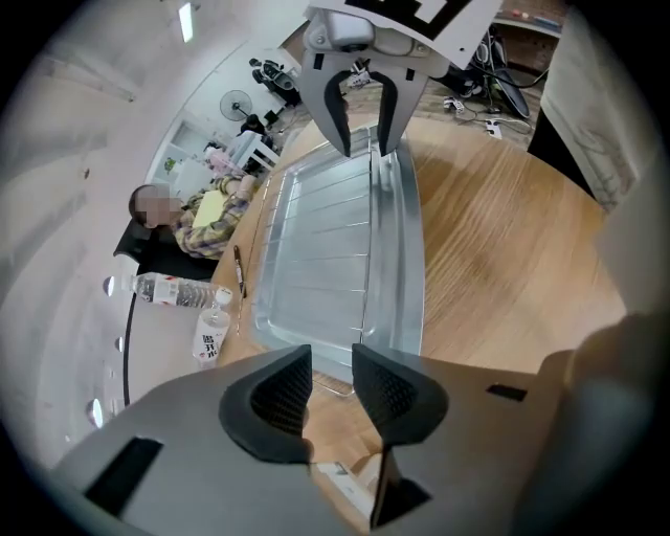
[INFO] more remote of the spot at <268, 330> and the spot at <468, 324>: the spot at <268, 330>
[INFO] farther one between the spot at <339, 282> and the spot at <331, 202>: the spot at <331, 202>
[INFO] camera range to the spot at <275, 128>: 2479 mm
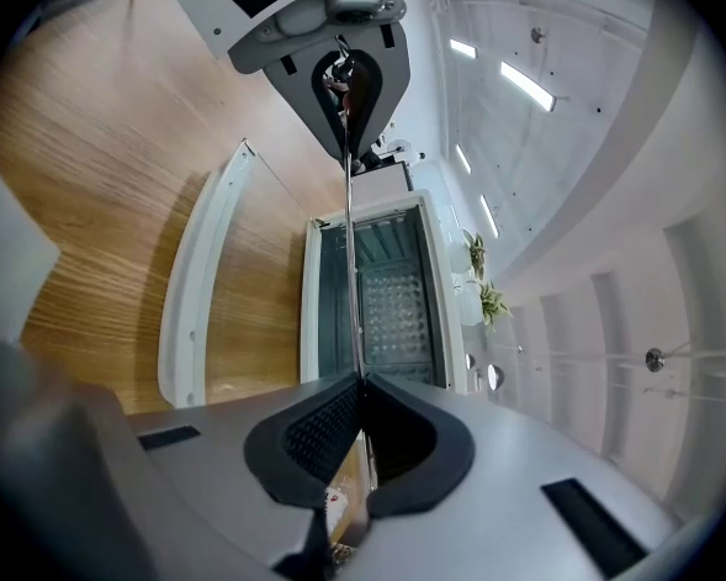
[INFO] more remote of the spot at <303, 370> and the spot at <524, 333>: the spot at <524, 333>
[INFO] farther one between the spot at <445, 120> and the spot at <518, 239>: the spot at <445, 120>
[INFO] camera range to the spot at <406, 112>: 4046 mm
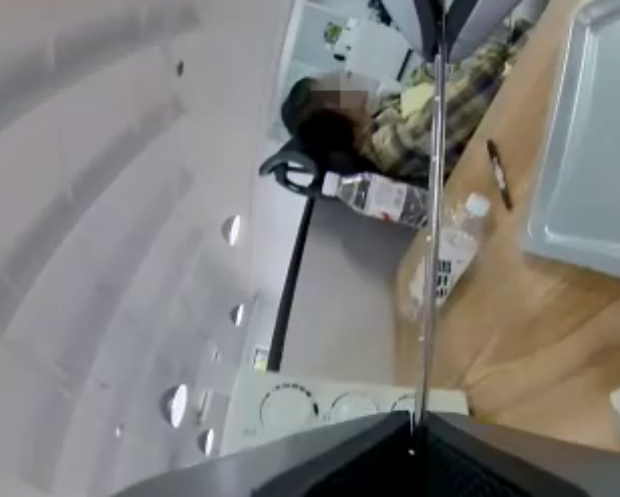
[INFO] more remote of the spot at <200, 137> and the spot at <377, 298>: the spot at <200, 137>
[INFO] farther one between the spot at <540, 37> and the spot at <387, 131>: the spot at <387, 131>
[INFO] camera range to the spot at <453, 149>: 655 mm
